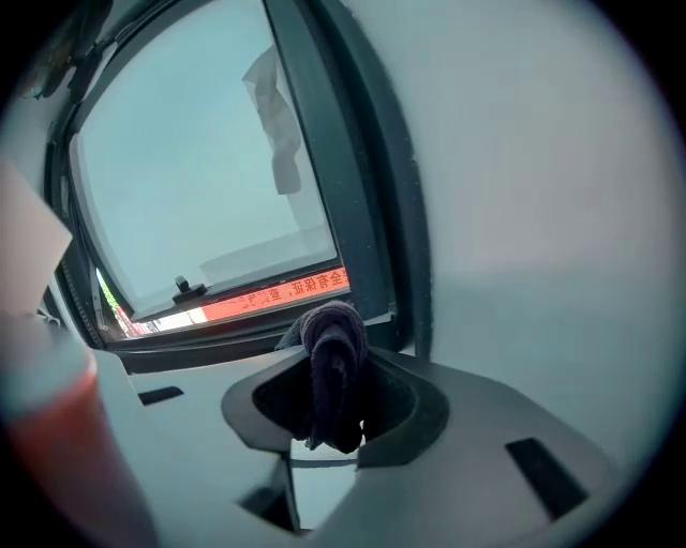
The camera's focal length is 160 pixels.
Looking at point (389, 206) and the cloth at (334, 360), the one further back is point (389, 206).
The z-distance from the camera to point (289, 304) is 17.3 cm.
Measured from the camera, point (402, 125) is 7.8 cm away.
